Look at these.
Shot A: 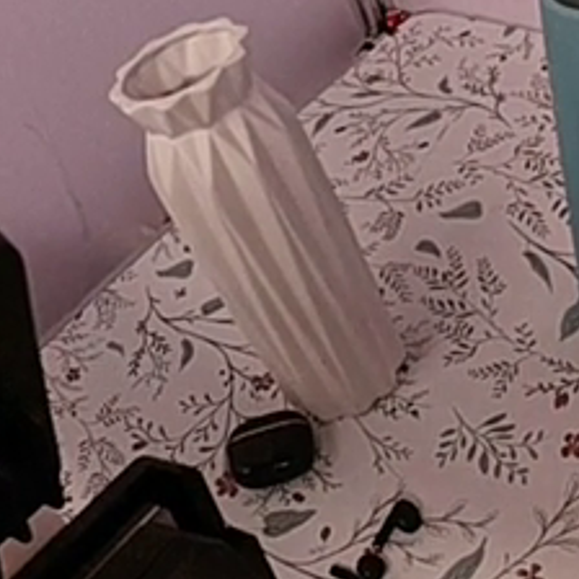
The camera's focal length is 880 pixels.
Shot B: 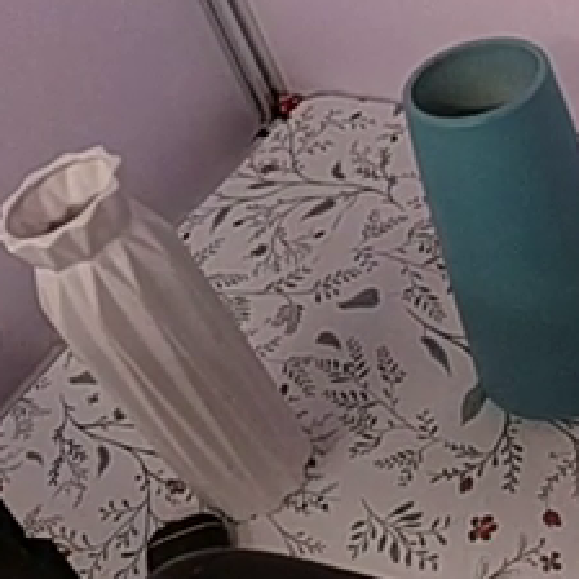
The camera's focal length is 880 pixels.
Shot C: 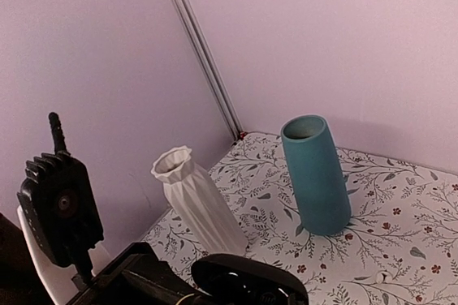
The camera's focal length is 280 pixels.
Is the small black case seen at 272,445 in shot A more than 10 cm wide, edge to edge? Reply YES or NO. NO
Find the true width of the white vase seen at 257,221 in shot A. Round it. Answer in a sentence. It measures about 8 cm.
